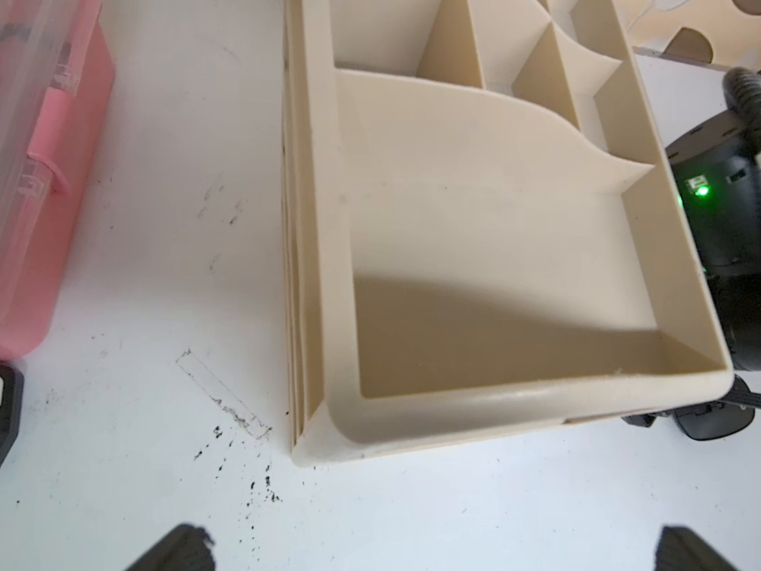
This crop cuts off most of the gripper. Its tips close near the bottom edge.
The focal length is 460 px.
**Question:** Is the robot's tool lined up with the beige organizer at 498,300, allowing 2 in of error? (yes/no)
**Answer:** yes

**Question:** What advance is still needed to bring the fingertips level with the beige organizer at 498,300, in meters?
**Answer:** 0.098 m

